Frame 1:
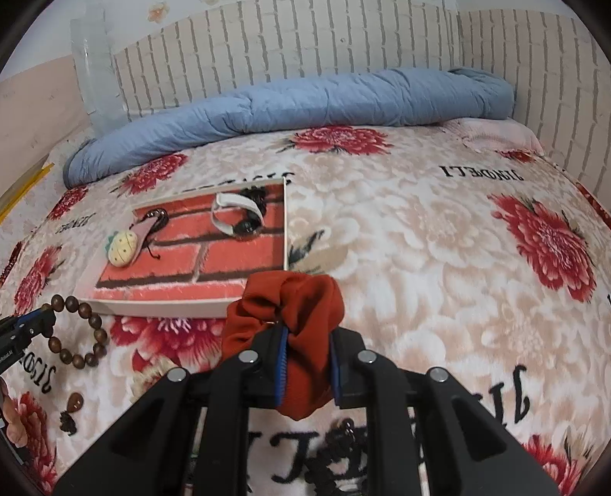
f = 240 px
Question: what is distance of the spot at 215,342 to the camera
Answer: ~22.0 cm

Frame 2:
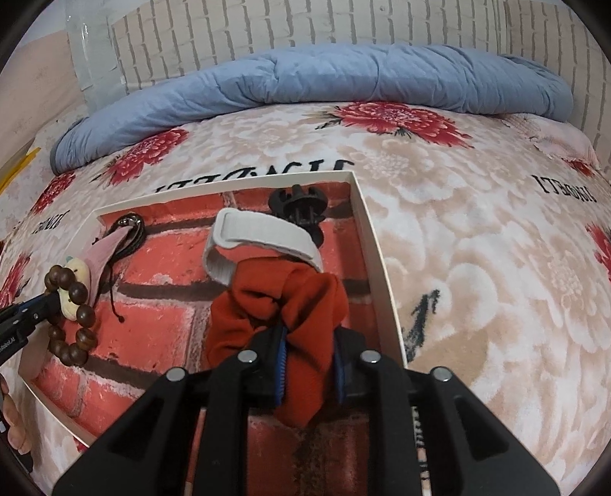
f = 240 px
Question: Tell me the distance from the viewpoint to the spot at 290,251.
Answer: ~12.4 cm

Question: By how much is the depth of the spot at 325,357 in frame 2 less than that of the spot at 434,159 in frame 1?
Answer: 38.9 cm

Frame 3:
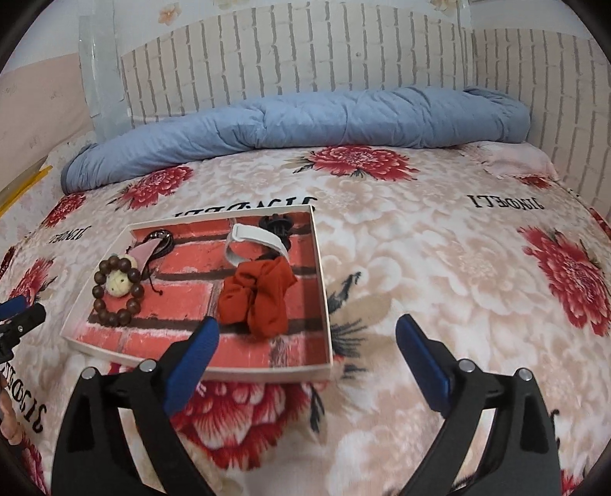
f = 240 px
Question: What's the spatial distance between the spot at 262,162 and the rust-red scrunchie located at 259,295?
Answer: ~48.0 cm

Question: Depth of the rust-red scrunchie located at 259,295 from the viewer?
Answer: ~19.4 cm

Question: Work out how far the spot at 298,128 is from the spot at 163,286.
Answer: ~55.8 cm

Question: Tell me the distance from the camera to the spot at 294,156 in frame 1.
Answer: ~50.6 cm

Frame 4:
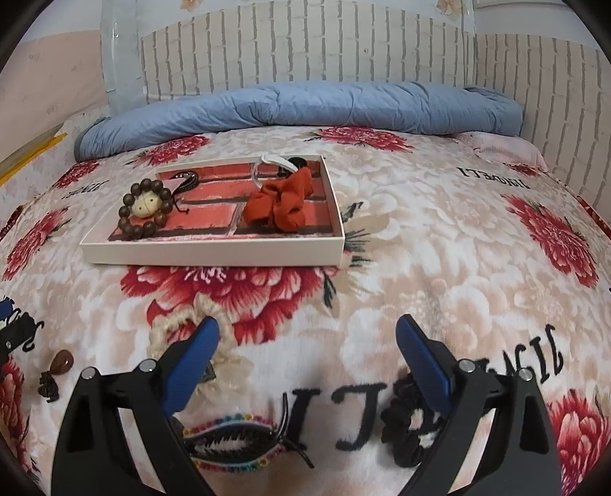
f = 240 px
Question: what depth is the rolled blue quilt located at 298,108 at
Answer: ~67.3 cm

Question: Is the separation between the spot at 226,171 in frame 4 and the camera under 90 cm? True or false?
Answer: true

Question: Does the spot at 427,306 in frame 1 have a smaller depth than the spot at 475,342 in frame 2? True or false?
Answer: false

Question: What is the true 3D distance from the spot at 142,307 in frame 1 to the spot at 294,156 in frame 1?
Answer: ~42.9 cm

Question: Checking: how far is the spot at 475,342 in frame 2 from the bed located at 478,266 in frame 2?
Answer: ~6.5 cm

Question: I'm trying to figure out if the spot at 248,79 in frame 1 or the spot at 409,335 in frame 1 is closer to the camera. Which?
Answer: the spot at 409,335 in frame 1

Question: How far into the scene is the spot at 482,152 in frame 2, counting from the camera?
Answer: ~28.7 cm

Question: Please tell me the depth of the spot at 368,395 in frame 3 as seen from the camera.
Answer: ~16.7 cm

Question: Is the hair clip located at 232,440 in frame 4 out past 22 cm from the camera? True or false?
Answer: false

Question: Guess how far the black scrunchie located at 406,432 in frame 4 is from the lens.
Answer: ~10.0 cm

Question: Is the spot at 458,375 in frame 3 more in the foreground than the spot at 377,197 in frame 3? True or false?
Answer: true

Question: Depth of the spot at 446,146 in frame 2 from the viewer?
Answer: ~29.1 cm

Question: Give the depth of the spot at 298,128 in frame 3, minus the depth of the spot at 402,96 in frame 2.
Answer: 17.6 cm

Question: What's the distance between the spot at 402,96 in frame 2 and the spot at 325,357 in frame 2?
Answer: ~59.1 cm

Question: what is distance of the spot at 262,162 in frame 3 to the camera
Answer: ~58.9 cm

